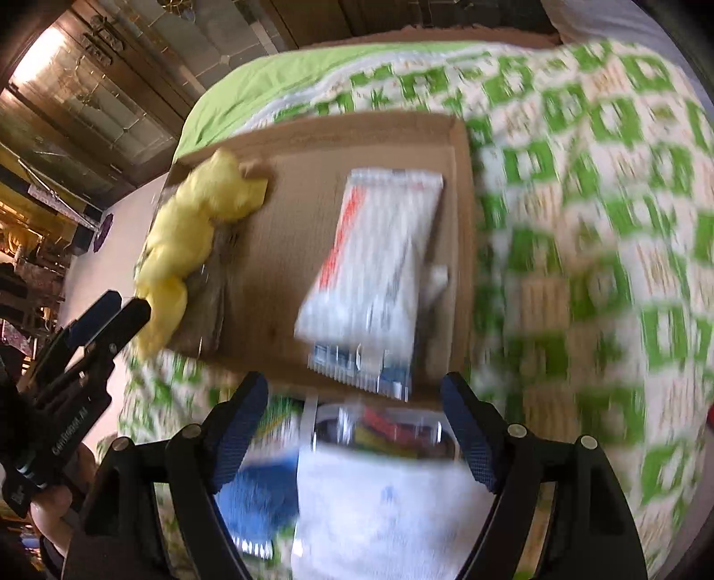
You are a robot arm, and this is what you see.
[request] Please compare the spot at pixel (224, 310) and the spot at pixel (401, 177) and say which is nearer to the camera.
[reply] the spot at pixel (401, 177)
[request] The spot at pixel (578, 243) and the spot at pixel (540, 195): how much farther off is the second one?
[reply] ~3.1 cm
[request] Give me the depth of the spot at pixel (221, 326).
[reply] ~21.3 cm
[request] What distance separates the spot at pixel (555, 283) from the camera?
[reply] ~13.8 cm
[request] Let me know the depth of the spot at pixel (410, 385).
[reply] ~16.1 cm
